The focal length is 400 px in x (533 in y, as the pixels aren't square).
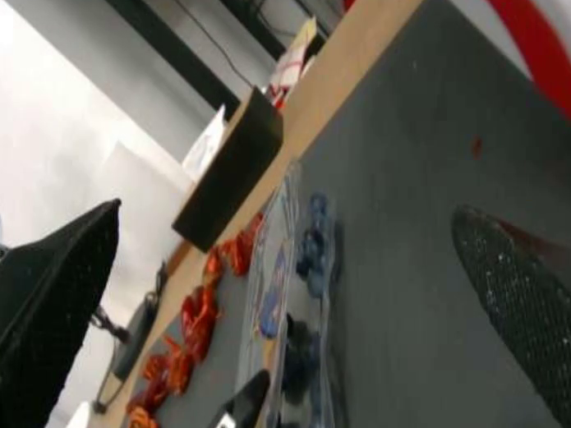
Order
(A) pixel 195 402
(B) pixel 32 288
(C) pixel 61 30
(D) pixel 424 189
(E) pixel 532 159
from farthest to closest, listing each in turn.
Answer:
(C) pixel 61 30 → (A) pixel 195 402 → (D) pixel 424 189 → (E) pixel 532 159 → (B) pixel 32 288

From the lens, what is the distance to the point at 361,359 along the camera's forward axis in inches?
10.85

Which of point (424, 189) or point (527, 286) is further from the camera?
point (424, 189)

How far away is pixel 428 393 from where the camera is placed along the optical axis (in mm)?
223

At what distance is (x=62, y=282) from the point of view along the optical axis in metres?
0.085

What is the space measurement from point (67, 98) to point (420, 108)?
725 millimetres

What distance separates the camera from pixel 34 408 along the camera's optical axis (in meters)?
0.076

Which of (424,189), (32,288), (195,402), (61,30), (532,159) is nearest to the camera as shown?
(32,288)

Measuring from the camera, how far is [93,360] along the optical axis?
1.086 meters

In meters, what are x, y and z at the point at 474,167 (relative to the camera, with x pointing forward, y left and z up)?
(0.272, -0.124, 0.023)

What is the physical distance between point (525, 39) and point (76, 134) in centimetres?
85.9

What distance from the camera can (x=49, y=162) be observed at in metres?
0.845

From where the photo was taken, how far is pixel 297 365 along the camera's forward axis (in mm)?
311

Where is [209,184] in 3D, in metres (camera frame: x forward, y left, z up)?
(0.670, 0.131, 0.037)

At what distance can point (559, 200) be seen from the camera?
0.213 metres

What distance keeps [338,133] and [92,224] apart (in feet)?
1.308

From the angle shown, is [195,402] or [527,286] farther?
[195,402]

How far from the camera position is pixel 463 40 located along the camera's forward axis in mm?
349

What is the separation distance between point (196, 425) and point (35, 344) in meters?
0.397

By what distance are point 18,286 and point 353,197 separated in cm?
32.4

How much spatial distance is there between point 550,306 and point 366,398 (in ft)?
0.601

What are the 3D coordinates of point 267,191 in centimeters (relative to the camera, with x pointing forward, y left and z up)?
(59.4, 2.8, 2.4)

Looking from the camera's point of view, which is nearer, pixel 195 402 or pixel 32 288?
pixel 32 288
